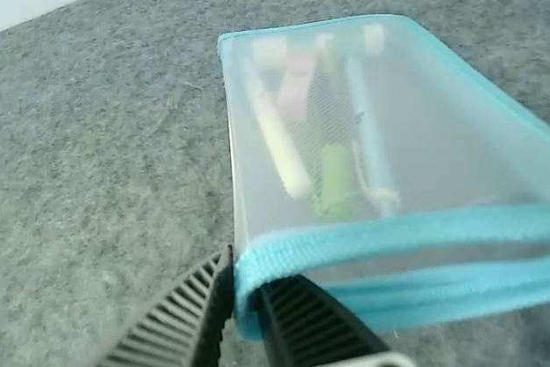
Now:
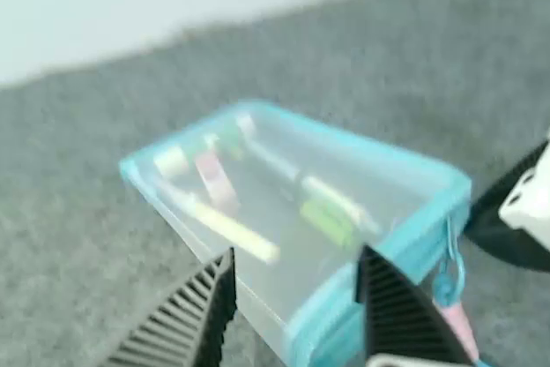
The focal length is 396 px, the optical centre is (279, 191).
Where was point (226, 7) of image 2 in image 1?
out of view
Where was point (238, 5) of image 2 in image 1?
out of view
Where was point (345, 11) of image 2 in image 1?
out of view
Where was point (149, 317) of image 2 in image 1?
on the gripper
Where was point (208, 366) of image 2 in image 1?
on the gripper
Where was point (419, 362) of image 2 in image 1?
on the gripper
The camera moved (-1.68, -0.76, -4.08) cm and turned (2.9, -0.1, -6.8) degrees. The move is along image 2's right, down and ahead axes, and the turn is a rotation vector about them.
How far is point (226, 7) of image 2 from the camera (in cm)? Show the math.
In image 1: out of view, so can't triangulate
Estimated depth ≈ 37.1 cm
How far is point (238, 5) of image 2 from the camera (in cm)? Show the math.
In image 1: out of view, so can't triangulate
Estimated depth ≈ 37.1 cm
